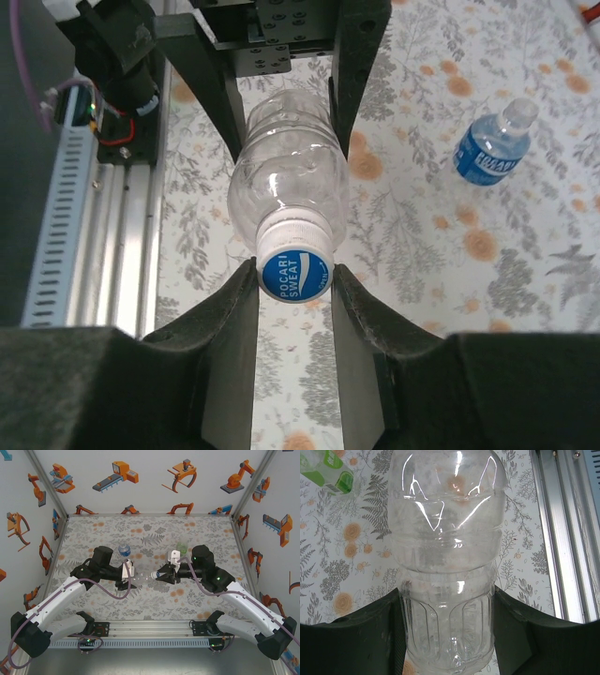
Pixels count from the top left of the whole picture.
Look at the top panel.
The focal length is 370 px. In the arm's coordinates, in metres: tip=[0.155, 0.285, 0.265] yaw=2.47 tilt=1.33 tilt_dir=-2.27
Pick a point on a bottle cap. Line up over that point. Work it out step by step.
Bottle cap: at (296, 272)
Spot straight below the gripper: (297, 271)
Error right in the image ≈ -0.002 m
Error up in the image ≈ -0.005 m
Image right, in the arm's axes = (cos(yaw), sin(yaw)) = (cos(2.47), sin(2.47)) = (-0.783, 0.622)
Image up, in the arm's axes = (-sin(yaw), cos(yaw)) = (-0.622, -0.783)
Move = error right · image right + error up · image up = -0.002 · (-0.783, 0.622) + (-0.005) · (-0.622, -0.783) = (0.005, 0.003) m
Goal = tip + move = (0.155, 0.285) + (0.005, 0.003) = (0.160, 0.288) m
Distance to move = √(0.005² + 0.003²) = 0.006 m
Lined up to begin with (within 0.02 m)? 0.006 < 0.02, so yes
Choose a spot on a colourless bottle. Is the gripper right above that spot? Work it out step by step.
Colourless bottle: at (286, 183)
Spot straight below the gripper: (297, 271)
Error right in the image ≈ -0.006 m
Error up in the image ≈ 0.036 m
Image right, in the arm's axes = (cos(yaw), sin(yaw)) = (cos(2.47), sin(2.47)) = (-0.783, 0.622)
Image up, in the arm's axes = (-sin(yaw), cos(yaw)) = (-0.622, -0.783)
Move = error right · image right + error up · image up = -0.006 · (-0.783, 0.622) + 0.036 · (-0.622, -0.783) = (-0.018, -0.032) m
Goal = tip + move = (0.155, 0.285) + (-0.018, -0.032) = (0.137, 0.253) m
Distance to move = √((-0.018)² + (-0.032)²) = 0.037 m
Lined up (within 0.02 m)? 0.037 ≥ 0.02, so no
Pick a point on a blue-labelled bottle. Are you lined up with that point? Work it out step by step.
Blue-labelled bottle: at (490, 150)
Spot straight below the gripper: (297, 271)
Error right in the image ≈ 0.200 m
Error up in the image ≈ 0.177 m
Image right, in the arm's axes = (cos(yaw), sin(yaw)) = (cos(2.47), sin(2.47)) = (-0.783, 0.622)
Image up, in the arm's axes = (-sin(yaw), cos(yaw)) = (-0.622, -0.783)
Move = error right · image right + error up · image up = 0.200 · (-0.783, 0.622) + 0.177 · (-0.622, -0.783) = (-0.267, -0.014) m
Goal = tip + move = (0.155, 0.285) + (-0.267, -0.014) = (-0.112, 0.271) m
Distance to move = √((-0.267)² + (-0.014)²) = 0.267 m
Lined up (within 0.02 m)? 0.267 ≥ 0.02, so no
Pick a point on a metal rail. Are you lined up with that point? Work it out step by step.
Metal rail: at (94, 206)
Spot straight below the gripper: (297, 271)
Error right in the image ≈ -0.217 m
Error up in the image ≈ 0.157 m
Image right, in the arm's axes = (cos(yaw), sin(yaw)) = (cos(2.47), sin(2.47)) = (-0.783, 0.622)
Image up, in the arm's axes = (-sin(yaw), cos(yaw)) = (-0.622, -0.783)
Move = error right · image right + error up · image up = -0.217 · (-0.783, 0.622) + 0.157 · (-0.622, -0.783) = (0.072, -0.258) m
Goal = tip + move = (0.155, 0.285) + (0.072, -0.258) = (0.227, 0.027) m
Distance to move = √(0.072² + (-0.258)²) = 0.268 m
Lined up (within 0.02 m)? 0.268 ≥ 0.02, so no
